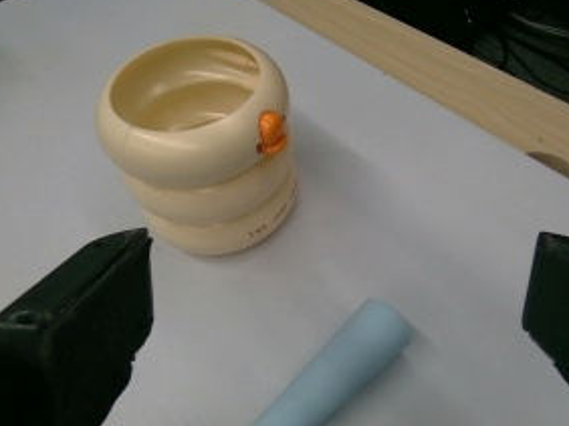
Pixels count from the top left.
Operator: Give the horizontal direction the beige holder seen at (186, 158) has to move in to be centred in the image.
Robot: right
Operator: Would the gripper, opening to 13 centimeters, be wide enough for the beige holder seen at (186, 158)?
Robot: yep
